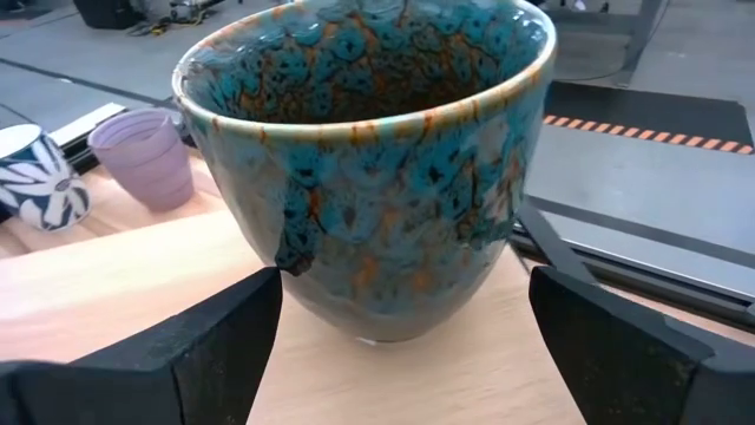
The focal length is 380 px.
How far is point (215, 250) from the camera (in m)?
0.220
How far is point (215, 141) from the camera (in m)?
0.085
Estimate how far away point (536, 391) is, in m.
0.148
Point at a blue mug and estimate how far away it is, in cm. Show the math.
Position in the image: (45, 198)
Endpoints: (45, 132), (45, 229)
Size in the image = 229 - 132 = 97 px
Actual size ≈ 11.4 cm
Depth = focal length · actual size / size in the image = 380 · 11.4 / 97 = 44.7 cm
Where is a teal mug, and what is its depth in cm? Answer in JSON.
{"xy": [360, 102], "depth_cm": 17.1}
